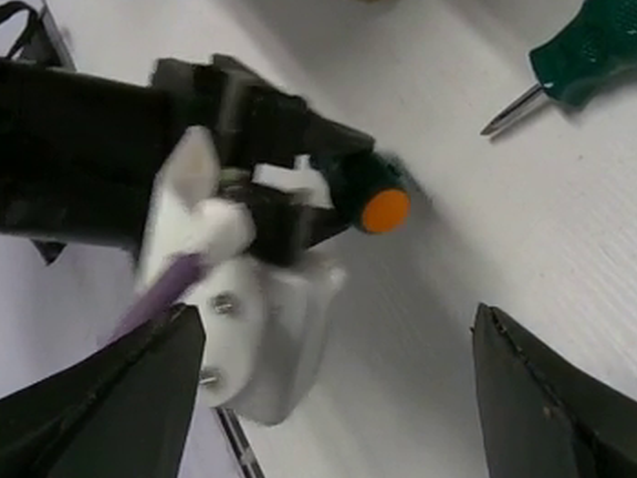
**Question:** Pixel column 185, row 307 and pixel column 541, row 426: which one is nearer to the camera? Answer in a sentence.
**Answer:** In the depth comparison of pixel column 185, row 307 and pixel column 541, row 426, the closer one is pixel column 541, row 426.

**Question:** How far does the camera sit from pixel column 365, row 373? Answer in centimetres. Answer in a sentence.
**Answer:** From where the picture was taken, pixel column 365, row 373 is about 34.6 cm away.

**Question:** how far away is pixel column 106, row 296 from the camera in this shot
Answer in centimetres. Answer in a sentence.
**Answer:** The estimated depth of pixel column 106, row 296 from the camera is 53.2 cm.

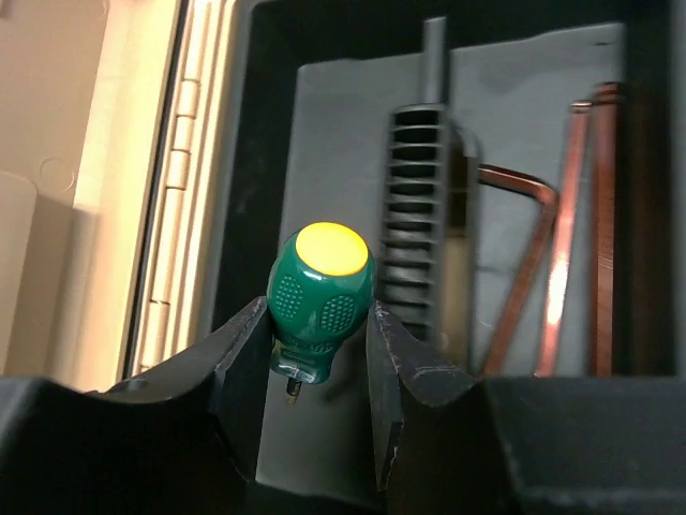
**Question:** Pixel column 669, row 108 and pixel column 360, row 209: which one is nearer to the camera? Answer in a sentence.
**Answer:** In the depth comparison of pixel column 669, row 108 and pixel column 360, row 209, the closer one is pixel column 669, row 108.

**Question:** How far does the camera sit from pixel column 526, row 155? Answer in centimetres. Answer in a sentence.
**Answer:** From where the picture was taken, pixel column 526, row 155 is about 20.5 cm away.

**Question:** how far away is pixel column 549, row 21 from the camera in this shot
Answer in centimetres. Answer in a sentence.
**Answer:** The estimated depth of pixel column 549, row 21 from the camera is 20.3 cm.

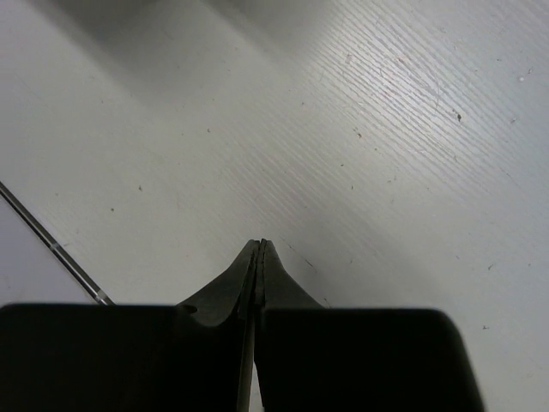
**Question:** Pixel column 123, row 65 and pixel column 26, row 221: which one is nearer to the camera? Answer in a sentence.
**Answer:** In the depth comparison of pixel column 123, row 65 and pixel column 26, row 221, the closer one is pixel column 123, row 65.

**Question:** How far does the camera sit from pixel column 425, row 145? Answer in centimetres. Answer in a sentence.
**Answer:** From where the picture was taken, pixel column 425, row 145 is about 21.6 cm away.

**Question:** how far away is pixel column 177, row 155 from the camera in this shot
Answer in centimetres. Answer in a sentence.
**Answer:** The estimated depth of pixel column 177, row 155 from the camera is 26.4 cm.

